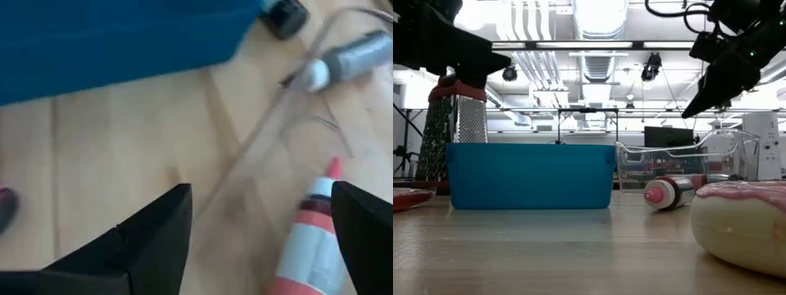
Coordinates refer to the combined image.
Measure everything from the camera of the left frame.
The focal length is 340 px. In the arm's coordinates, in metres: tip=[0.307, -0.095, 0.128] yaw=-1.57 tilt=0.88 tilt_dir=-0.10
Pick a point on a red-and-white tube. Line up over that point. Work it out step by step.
Red-and-white tube: pixel (302, 262)
Spot straight below the gripper: (227, 273)
Error right in the image ≈ 0.042 m
Error up in the image ≈ 0.003 m
Image right, in the arm's axes = (cos(yaw), sin(yaw)) = (cos(-1.57), sin(-1.57)) = (0.001, -1.000)
Image up, in the arm's axes = (-sin(yaw), cos(yaw)) = (1.000, 0.001)
Move = error right × image right + error up × image up = 0.042 × (0.001, -1.000) + 0.003 × (1.000, 0.001) = (0.003, -0.042) m
Goal = tip + move = (0.307, -0.095) + (0.003, -0.042) = (0.310, -0.137) m
Length of the move = √(0.003² + (-0.042)²) = 0.042 m
Lined up before moving (within 0.02 m)? 0.042 ≥ 0.02, so no
